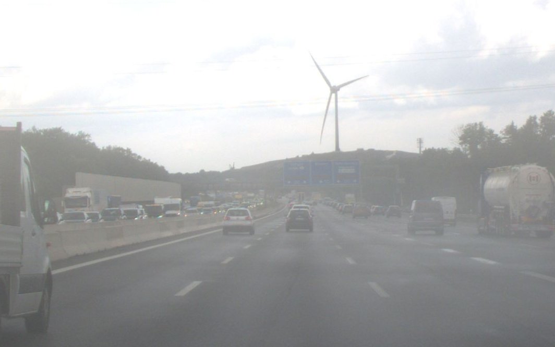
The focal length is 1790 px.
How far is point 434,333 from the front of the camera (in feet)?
68.1

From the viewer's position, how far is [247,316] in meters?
23.9

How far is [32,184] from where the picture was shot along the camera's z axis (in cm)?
1934

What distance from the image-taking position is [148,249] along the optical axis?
5979 cm

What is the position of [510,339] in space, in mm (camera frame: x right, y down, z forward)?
(2610, 1849, 19875)

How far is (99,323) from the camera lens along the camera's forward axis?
22387mm

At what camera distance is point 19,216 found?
60.9 feet

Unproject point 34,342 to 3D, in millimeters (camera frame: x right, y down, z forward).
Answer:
(-2617, 1807, 19246)

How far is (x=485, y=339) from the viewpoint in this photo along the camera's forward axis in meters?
19.9

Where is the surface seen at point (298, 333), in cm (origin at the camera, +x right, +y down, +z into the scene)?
(24, 184, 2074)

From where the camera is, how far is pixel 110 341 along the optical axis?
19472 millimetres

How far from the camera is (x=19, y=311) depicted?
61.2 feet
